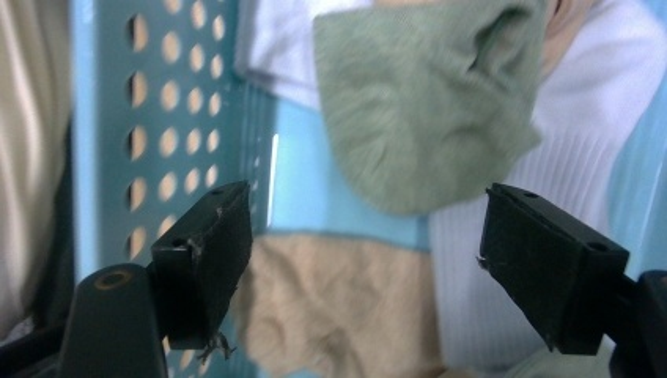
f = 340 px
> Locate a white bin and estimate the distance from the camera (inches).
I can't answer that: there isn't a white bin in the photo.
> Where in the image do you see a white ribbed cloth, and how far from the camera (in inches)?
[568, 158], 5.2 inches
